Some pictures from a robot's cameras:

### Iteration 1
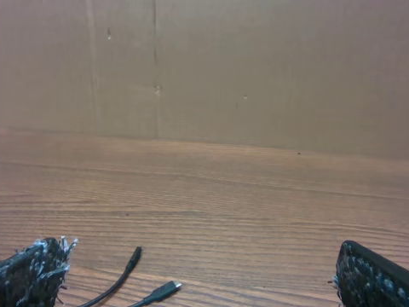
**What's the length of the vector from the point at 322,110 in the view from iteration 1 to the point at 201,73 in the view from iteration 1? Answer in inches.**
approx. 10.5 in


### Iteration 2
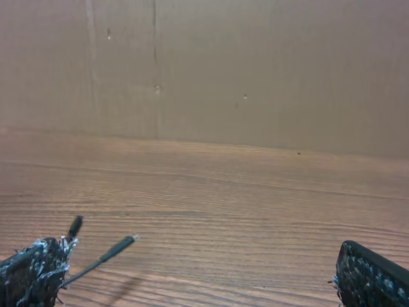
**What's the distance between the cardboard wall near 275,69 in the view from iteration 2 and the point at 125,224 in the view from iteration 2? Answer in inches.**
approx. 16.2 in


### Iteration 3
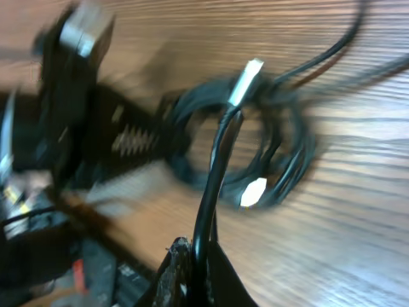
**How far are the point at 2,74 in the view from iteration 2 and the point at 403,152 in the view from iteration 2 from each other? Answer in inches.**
approx. 36.3 in

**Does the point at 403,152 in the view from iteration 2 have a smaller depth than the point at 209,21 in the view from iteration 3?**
no

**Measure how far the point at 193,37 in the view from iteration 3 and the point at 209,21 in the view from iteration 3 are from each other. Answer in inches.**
approx. 0.8 in

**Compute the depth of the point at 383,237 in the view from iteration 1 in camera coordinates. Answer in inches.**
approx. 14.6 in

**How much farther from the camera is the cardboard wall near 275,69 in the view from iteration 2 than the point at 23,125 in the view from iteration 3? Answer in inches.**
16.0 in

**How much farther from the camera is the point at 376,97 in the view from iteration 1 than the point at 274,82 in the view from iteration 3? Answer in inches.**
13.9 in

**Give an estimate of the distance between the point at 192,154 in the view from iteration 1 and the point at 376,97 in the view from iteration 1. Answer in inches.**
approx. 15.5 in

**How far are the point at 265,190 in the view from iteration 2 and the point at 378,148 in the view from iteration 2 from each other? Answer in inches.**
approx. 12.5 in

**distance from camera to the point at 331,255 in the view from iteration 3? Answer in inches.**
approx. 7.5 in

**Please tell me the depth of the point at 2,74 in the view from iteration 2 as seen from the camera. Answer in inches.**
approx. 24.9 in

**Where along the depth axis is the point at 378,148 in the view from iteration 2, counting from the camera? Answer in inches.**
approx. 23.8 in

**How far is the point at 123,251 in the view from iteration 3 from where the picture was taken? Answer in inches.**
approx. 13.1 in

